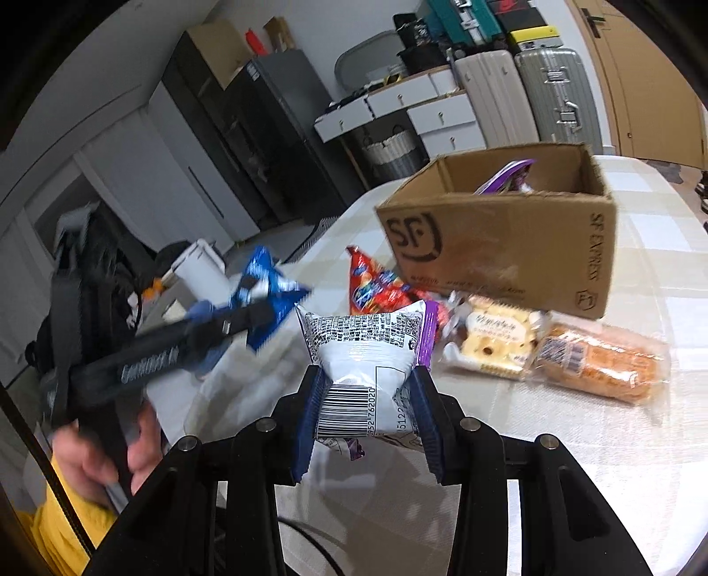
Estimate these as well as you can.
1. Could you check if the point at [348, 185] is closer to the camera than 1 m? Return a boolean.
false
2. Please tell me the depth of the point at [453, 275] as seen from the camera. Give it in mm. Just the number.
248
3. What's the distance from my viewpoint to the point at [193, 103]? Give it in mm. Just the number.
1805
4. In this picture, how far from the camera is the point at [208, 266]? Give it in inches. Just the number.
35.8
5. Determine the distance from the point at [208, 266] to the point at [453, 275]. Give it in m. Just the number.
0.965
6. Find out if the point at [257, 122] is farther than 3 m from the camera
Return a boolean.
false
